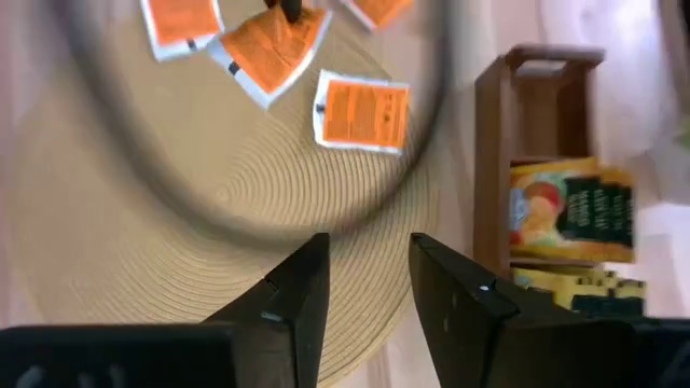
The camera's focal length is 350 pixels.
Q: One statement says the orange-red packet near 183,21 is right of the image centre; another says it is left. Which should be accepted, the first or the second?
A: the second
Q: Reading the image from its top edge downward, does the white packet near 370,128 come before the orange-red packet near 183,21?
A: no
Q: Which side of the white packet near 370,128 would I tap, left or right as seen in the image, to move it closer to the orange-red packet near 183,21?
A: right
